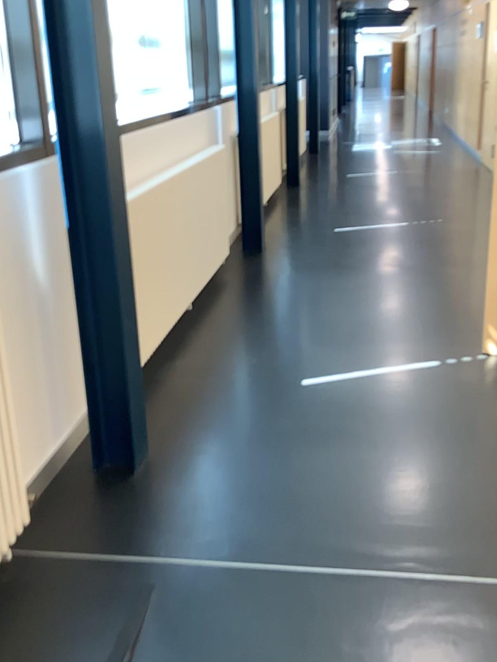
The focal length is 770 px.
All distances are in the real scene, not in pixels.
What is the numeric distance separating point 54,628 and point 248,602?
0.50 metres

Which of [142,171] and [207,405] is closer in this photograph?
[207,405]

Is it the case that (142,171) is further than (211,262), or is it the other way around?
(211,262)

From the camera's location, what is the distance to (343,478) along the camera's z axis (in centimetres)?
267

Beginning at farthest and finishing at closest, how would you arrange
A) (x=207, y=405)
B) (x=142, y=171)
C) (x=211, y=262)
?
1. (x=211, y=262)
2. (x=142, y=171)
3. (x=207, y=405)

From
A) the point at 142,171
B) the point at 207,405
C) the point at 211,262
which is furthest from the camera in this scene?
the point at 211,262

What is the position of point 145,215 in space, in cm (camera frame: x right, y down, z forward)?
(-47, -53, 350)

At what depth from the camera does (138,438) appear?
2738mm

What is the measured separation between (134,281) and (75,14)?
1249 mm

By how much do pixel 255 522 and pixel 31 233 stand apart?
1.16 metres

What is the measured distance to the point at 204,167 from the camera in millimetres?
4618

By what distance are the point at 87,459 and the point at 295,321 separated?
1.72 m

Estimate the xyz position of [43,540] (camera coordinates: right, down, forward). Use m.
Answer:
(-0.62, 0.63, 2.37)

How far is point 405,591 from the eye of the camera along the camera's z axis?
6.86ft

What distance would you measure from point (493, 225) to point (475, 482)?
1.34 metres

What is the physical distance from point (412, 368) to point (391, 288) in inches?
46.9

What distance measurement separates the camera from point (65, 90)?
2348mm

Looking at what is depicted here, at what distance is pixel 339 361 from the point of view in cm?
368

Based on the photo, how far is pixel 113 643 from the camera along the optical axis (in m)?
1.96

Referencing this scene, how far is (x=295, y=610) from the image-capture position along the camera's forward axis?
2.05 metres

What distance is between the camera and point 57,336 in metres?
2.63

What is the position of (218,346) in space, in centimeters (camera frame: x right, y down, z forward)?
(-15, 8, 393)
